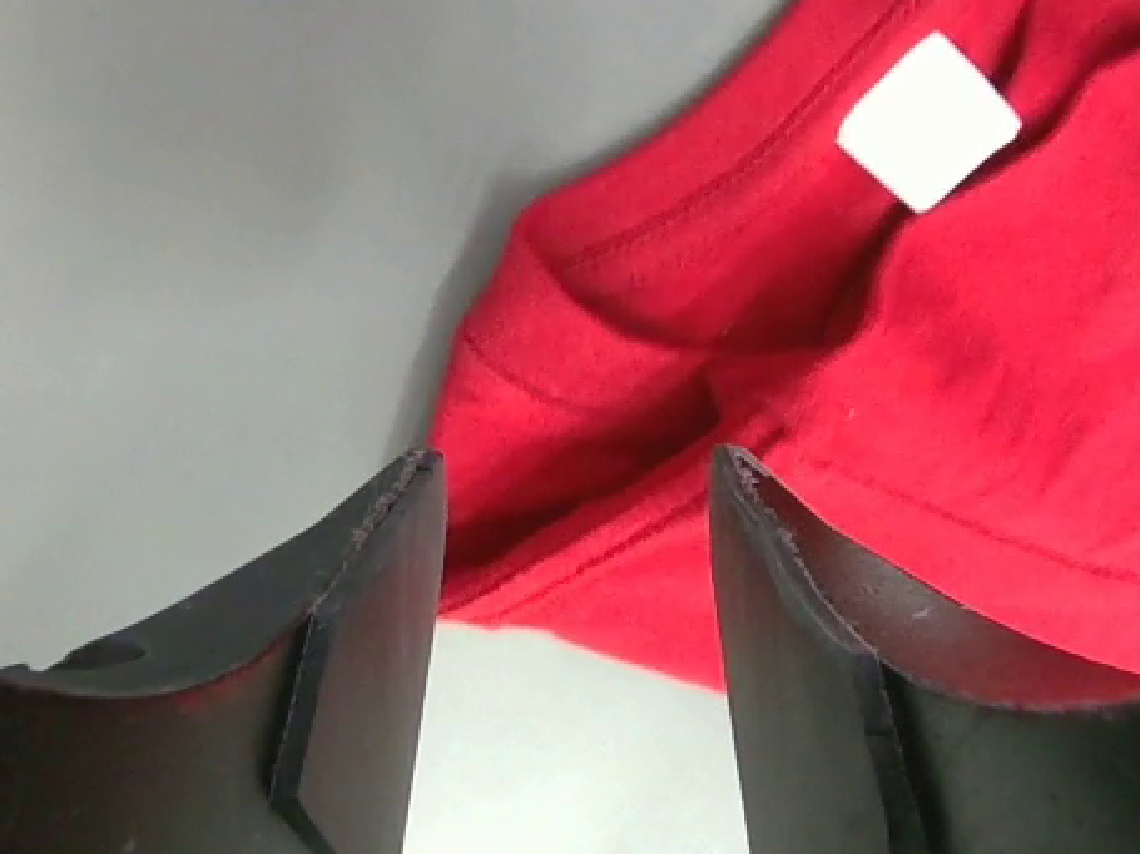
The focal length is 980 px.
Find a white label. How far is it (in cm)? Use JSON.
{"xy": [930, 123], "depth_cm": 18.9}
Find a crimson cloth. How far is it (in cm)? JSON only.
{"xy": [1063, 391], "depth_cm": 22.4}
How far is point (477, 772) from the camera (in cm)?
25.5
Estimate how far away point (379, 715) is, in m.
0.103
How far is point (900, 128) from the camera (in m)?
0.189
